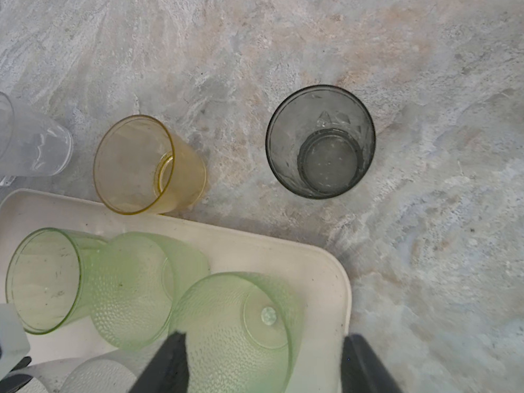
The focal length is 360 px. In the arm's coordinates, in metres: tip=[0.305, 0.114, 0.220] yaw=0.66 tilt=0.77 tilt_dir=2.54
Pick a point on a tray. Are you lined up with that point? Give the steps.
Tray: at (314, 274)
Going straight down, the gripper lands at: (333, 285)
Error right in the image ≈ -0.015 m
Error up in the image ≈ 0.008 m
Image right, in the arm's axes = (cos(yaw), sin(yaw)) = (cos(0.66), sin(0.66)) = (0.790, 0.613)
Image up, in the arm's axes = (-sin(yaw), cos(yaw)) = (-0.613, 0.790)
Move = error right · image right + error up · image up = -0.015 · (0.790, 0.613) + 0.008 · (-0.613, 0.790) = (-0.017, -0.003) m
New position = tip + move = (0.305, 0.114) + (-0.017, -0.003) = (0.288, 0.111) m
Distance to move = √((-0.017)² + (-0.003)²) = 0.017 m
Lined up (within 0.02 m)? 0.017 < 0.02, so yes
